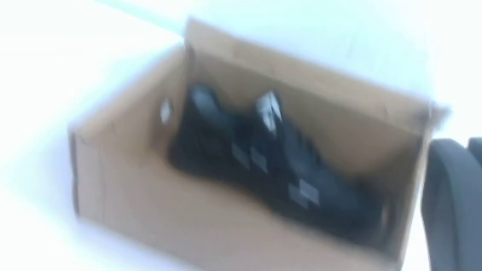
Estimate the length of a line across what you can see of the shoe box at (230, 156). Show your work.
Physical size ~ 31.7 cm
Opposite edges: (96, 110), (410, 219)
Apparent size = sqrt((410 - 96)**2 + (219 - 110)**2) = 332 px
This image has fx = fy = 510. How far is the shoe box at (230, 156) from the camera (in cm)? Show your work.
Depth = focal length * physical size / apparent size = 510 * 31.7 / 332 = 48.7 cm
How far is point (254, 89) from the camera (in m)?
0.651
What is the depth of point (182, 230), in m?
0.498
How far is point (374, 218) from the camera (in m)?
0.585
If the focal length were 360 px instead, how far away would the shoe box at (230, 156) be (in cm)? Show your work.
Depth = focal length * physical size / apparent size = 360 * 31.7 / 332 = 34.4 cm
